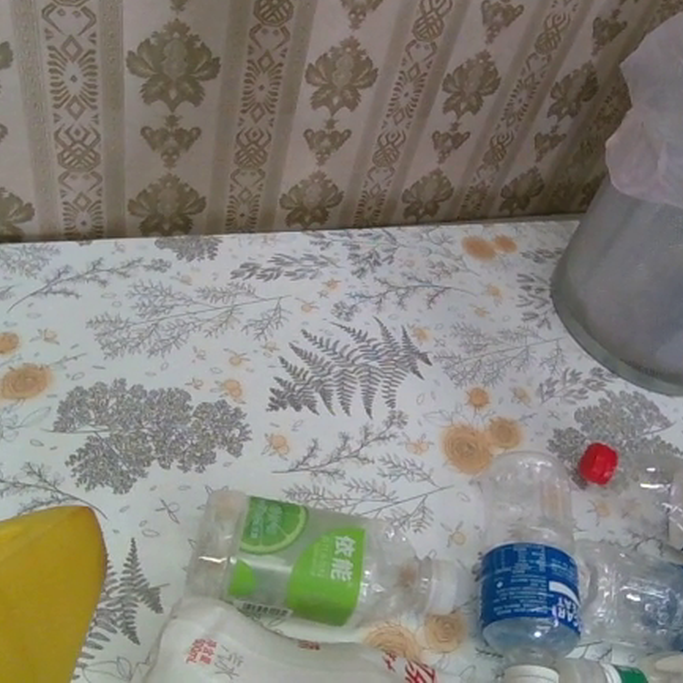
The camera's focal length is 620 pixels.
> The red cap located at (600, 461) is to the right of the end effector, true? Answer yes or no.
Yes
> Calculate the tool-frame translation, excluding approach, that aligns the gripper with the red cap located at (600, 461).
Move the gripper 159 mm to the right and 253 mm down.
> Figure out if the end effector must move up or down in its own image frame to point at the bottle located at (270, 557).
Down from the camera's view.
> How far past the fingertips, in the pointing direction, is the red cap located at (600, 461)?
I'd say 316 mm.
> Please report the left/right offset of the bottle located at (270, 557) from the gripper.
Maybe 73 mm to the left.
